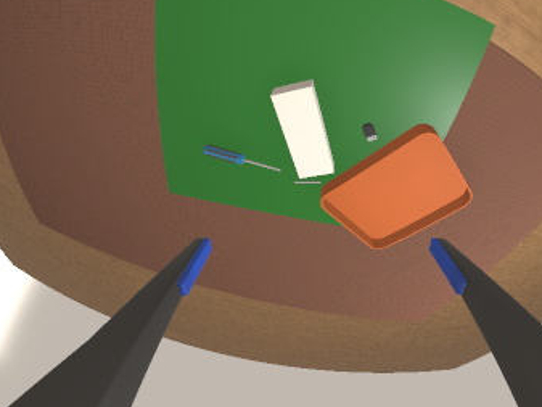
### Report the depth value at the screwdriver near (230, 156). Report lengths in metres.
about 0.442 metres

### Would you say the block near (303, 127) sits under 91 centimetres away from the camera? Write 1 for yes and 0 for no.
1

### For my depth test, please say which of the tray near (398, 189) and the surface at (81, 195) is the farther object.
the surface at (81, 195)

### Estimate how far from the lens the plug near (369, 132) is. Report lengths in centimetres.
about 38.1 centimetres

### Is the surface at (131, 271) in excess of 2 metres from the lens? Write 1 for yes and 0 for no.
1

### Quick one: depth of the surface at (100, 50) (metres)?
about 0.353 metres

